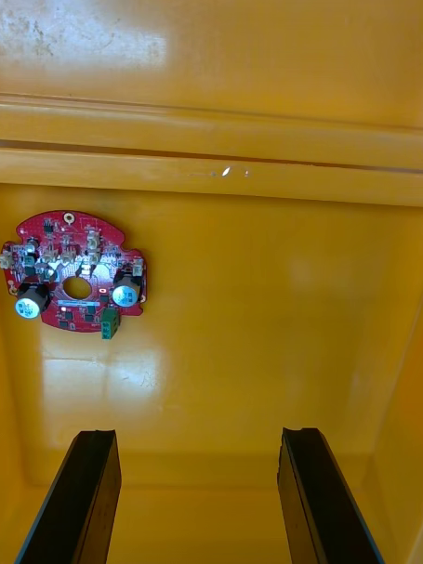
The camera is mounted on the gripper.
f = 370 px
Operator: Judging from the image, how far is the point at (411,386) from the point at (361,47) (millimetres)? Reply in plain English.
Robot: distance from the point at (411,386) to the point at (361,47) is roughly 232 millimetres
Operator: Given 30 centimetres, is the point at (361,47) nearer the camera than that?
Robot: Yes.
